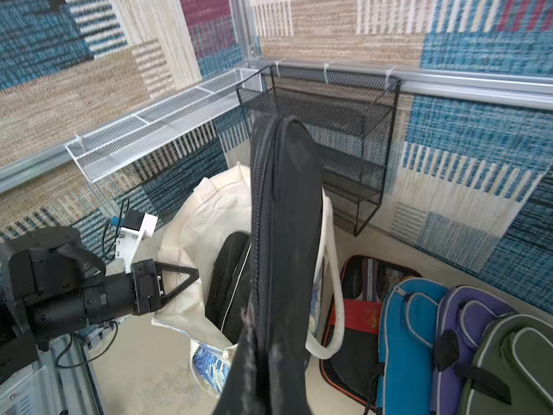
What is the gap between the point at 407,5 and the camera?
40.5 cm

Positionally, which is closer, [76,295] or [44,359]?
[76,295]

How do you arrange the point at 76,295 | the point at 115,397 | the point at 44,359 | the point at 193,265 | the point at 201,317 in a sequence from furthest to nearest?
1. the point at 44,359
2. the point at 115,397
3. the point at 193,265
4. the point at 201,317
5. the point at 76,295

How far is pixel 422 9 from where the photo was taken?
0.40 meters

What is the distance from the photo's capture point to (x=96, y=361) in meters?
0.55

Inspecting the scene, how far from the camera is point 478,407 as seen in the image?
1.198 feet

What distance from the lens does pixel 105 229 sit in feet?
1.85

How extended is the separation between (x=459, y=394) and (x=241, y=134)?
725mm

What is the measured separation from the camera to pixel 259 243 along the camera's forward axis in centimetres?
10.0

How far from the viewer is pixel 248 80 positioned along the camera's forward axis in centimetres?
59.6

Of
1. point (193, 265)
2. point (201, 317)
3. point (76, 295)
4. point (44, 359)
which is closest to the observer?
point (76, 295)

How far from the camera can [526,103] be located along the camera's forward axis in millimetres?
359

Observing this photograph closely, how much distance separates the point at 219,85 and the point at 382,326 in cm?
61.2

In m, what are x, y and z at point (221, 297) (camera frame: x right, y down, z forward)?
(-0.109, 0.164, 0.470)

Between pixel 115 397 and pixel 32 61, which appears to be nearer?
pixel 32 61

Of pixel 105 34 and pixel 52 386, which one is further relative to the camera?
pixel 52 386

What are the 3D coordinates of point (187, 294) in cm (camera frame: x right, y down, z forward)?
(-14.6, 13.2, 39.2)

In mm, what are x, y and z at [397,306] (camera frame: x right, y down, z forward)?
(220, 170, 467)

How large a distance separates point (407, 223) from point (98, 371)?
0.81 meters

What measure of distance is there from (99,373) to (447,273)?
81.9cm

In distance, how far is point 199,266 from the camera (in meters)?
0.49

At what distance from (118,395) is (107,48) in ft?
2.15

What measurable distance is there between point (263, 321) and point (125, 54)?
0.58m
